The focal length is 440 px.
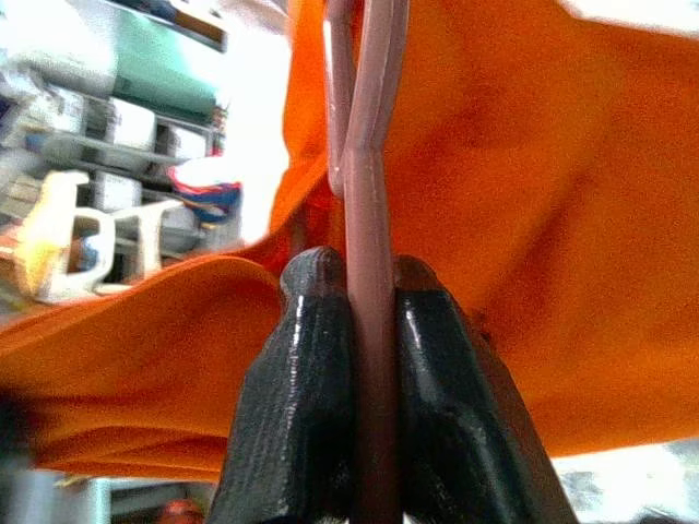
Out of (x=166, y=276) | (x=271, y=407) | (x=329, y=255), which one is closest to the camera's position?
(x=271, y=407)

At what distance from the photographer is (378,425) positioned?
0.064 meters

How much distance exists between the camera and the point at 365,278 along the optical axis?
7.3 cm

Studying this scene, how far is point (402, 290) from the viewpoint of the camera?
0.242ft

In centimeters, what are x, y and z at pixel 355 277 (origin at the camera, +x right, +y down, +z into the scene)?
(0.1, 0.3, 7.4)

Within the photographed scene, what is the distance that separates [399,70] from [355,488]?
3.02 inches

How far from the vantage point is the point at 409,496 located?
0.198 ft

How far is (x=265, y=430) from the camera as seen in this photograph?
55 millimetres

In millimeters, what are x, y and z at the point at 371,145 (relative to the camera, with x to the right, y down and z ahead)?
(4, -23, 91)

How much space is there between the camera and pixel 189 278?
0.388 ft

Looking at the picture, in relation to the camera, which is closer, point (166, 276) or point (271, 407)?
point (271, 407)

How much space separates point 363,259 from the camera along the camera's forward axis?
0.247 ft

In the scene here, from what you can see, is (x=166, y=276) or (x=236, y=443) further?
(x=166, y=276)

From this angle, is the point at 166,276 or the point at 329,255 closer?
the point at 329,255

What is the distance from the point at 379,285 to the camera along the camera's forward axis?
0.074 m

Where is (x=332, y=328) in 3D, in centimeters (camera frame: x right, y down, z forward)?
(-0.3, 1.0, 6.3)

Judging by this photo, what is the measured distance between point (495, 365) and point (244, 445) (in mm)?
36

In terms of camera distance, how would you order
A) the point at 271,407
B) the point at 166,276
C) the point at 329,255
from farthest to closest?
the point at 166,276 → the point at 329,255 → the point at 271,407

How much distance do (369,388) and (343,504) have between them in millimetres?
16

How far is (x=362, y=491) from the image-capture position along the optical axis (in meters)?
0.061
